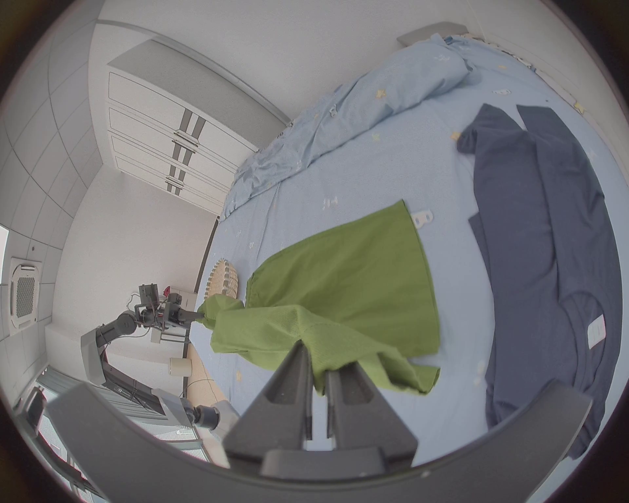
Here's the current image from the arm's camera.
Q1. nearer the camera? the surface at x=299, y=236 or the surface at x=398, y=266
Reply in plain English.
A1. The surface at x=398, y=266 is the nearer one.

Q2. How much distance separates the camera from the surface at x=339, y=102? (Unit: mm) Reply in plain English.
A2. It's roughly 472 mm from the lens.

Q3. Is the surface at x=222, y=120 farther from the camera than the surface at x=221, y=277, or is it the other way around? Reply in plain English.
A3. The surface at x=222, y=120 is further.

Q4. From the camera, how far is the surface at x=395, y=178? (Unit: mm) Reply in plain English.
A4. Looks like 316 mm.

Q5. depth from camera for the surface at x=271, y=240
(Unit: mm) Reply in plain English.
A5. That's 576 mm.

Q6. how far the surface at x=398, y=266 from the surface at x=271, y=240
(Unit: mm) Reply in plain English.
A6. Around 431 mm.

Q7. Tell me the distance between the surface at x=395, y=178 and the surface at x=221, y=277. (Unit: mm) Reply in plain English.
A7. Straight line: 772 mm.

